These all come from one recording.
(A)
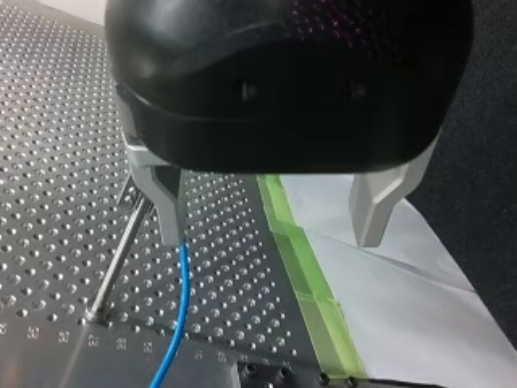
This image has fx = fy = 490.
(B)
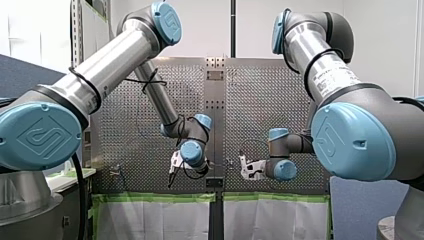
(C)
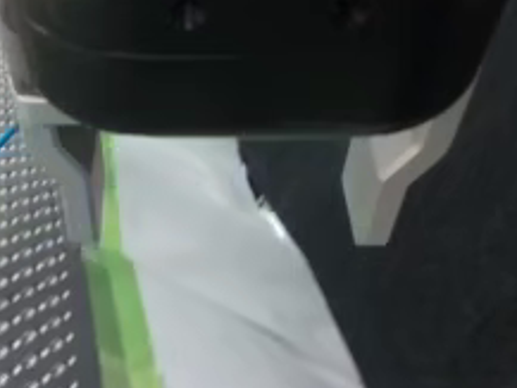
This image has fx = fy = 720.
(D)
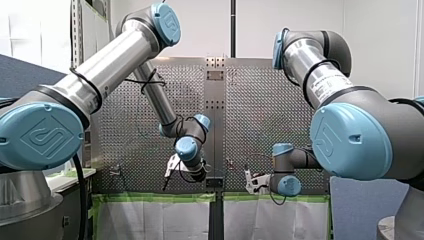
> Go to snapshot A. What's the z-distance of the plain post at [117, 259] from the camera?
32.7 centimetres.
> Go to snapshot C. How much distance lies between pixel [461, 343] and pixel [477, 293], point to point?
Approximately 5.2 centimetres.
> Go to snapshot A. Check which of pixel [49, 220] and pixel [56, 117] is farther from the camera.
My answer is pixel [56, 117].
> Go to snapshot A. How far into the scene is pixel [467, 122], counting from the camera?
Pixel [467, 122] sits about 84.1 centimetres away.
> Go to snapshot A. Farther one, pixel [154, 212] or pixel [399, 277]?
It would be pixel [399, 277].
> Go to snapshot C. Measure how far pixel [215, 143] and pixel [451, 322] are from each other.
Around 40.5 centimetres.
